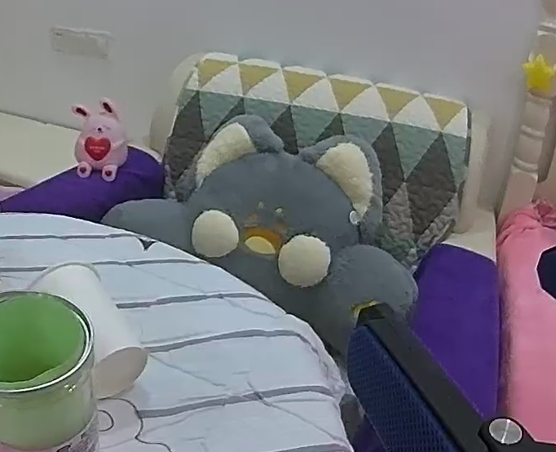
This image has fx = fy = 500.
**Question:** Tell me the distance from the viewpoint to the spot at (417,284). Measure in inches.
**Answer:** 34.2

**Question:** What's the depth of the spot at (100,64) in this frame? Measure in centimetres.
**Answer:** 140.6

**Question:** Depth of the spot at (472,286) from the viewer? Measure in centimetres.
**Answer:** 80.8

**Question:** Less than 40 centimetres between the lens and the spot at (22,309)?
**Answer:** yes

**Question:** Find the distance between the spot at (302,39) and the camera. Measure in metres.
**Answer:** 1.174

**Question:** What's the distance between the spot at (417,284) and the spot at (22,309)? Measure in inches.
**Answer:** 29.6

